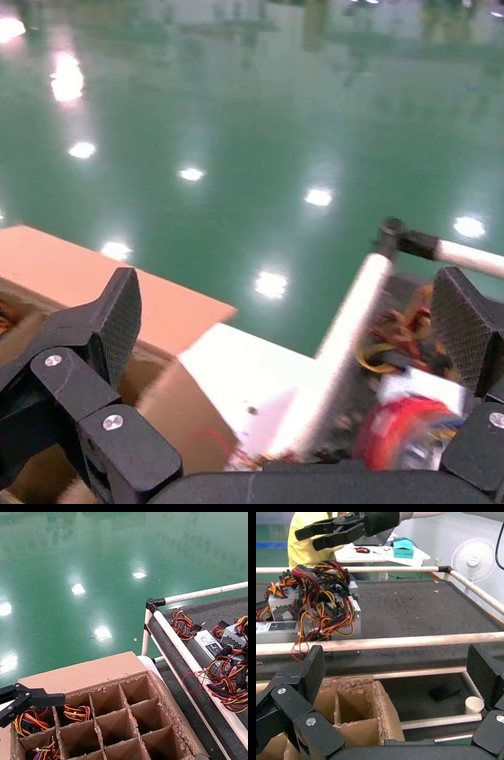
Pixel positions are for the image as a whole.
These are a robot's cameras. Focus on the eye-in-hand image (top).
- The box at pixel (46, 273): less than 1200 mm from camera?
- Yep.
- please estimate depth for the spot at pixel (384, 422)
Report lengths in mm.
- Approximately 205 mm.
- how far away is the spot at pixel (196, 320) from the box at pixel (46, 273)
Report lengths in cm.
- Approximately 20.7 cm.
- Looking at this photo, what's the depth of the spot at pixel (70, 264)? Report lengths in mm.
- Approximately 590 mm.
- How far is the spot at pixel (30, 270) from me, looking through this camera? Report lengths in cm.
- Approximately 57.2 cm.
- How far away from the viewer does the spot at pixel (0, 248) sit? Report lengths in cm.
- Approximately 61.6 cm.
